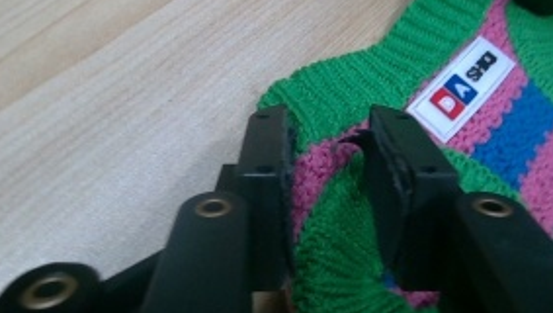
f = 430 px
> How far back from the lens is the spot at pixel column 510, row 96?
From the lens, the spot at pixel column 510, row 96 is about 4.5 inches away.
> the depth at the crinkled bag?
I can't find the crinkled bag in this picture.
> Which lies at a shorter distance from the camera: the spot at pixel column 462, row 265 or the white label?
Between the spot at pixel column 462, row 265 and the white label, the one more in the foreground is the spot at pixel column 462, row 265.
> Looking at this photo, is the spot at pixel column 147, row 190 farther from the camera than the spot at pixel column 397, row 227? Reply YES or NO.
YES.
